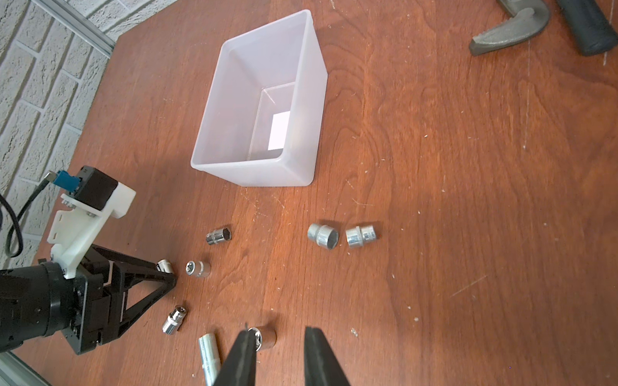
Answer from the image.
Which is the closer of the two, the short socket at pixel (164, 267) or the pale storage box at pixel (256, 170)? The pale storage box is closer to the camera.
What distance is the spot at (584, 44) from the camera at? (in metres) 0.202 metres, roughly.
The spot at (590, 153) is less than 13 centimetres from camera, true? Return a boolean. false
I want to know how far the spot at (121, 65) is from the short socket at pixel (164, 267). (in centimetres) roughly 56.4 centimetres
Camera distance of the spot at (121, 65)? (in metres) 0.606 metres from the camera.
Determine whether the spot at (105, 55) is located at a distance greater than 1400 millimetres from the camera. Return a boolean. false
